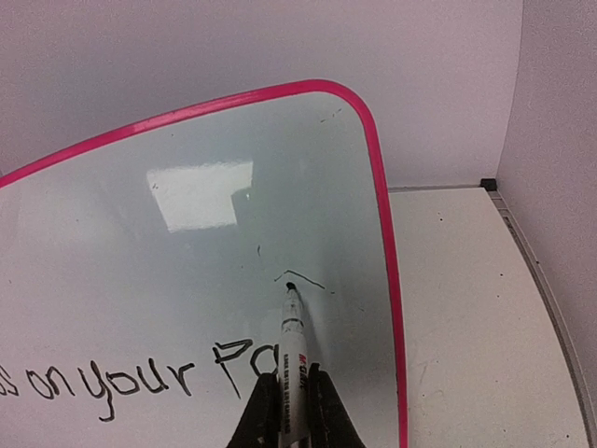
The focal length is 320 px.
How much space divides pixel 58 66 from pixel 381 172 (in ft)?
1.894

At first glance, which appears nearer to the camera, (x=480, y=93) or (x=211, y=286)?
(x=211, y=286)

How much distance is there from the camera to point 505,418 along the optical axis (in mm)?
229

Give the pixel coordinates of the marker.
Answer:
[292, 332]

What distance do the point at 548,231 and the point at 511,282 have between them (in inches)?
3.92

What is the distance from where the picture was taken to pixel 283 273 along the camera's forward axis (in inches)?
6.02

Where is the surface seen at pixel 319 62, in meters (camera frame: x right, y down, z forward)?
(0.037, -0.230, 0.410)

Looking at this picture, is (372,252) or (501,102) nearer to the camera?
(372,252)

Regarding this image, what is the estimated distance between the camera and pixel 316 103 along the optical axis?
0.136m

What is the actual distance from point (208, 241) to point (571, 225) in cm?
41.4

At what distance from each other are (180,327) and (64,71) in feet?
1.747

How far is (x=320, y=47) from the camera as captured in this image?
1.293ft

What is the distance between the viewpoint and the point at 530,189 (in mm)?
393

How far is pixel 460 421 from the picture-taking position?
0.792 ft

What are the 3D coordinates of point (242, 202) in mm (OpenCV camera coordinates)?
(-23, -11, 145)

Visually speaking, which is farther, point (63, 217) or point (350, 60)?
point (350, 60)

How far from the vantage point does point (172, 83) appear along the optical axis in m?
0.440

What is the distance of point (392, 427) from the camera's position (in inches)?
6.63
